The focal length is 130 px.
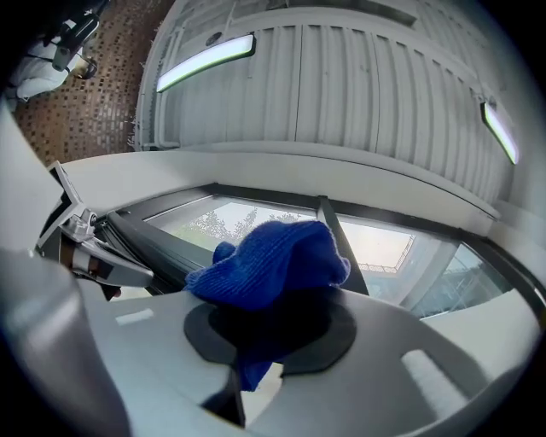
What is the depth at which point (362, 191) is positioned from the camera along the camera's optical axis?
0.836 m

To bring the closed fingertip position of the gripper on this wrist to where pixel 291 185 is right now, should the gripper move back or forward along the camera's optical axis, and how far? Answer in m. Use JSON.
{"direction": "forward", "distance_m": 0.863}

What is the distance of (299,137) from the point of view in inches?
41.19

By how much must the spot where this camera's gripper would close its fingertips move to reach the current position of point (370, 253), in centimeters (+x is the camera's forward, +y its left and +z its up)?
(56.9, -61.6, -19.0)

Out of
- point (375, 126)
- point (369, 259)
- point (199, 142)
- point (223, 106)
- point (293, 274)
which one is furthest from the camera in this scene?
point (199, 142)

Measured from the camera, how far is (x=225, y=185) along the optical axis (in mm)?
1128

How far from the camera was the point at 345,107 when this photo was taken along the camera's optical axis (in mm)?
839

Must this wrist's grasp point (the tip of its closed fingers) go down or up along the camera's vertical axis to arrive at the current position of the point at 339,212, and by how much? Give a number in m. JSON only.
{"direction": "up", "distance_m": 0.064}

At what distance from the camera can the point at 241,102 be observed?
104.1cm

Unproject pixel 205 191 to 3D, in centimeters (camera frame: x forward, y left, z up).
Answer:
(100.2, 57.8, 19.3)

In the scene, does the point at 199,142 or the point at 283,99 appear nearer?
the point at 283,99

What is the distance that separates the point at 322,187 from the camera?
908mm

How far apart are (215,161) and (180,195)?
0.471 m

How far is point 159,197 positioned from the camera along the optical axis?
62.5cm

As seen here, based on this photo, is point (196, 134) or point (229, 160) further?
point (196, 134)

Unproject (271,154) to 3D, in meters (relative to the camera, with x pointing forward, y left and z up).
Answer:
(0.927, 0.014, 0.461)

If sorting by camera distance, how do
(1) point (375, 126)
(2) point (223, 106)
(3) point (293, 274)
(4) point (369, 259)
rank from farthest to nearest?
(2) point (223, 106), (1) point (375, 126), (4) point (369, 259), (3) point (293, 274)

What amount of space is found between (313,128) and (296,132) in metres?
0.157

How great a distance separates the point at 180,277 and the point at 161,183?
2.546 feet

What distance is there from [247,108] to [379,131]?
4.092 feet

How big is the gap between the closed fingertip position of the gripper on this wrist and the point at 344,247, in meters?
0.292

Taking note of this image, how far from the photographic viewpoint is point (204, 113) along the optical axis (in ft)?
3.833

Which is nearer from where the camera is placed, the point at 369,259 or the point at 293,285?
the point at 293,285

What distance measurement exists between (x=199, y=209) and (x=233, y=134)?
857 millimetres

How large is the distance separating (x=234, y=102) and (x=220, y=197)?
1012 mm

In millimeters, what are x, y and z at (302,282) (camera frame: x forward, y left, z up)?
(86, -21, -50)

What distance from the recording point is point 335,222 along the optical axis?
0.484 meters
